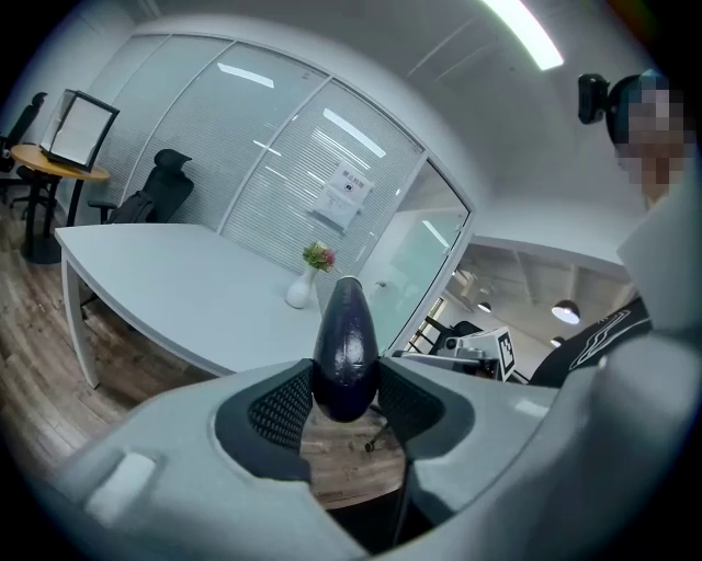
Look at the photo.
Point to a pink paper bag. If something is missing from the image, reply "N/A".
N/A

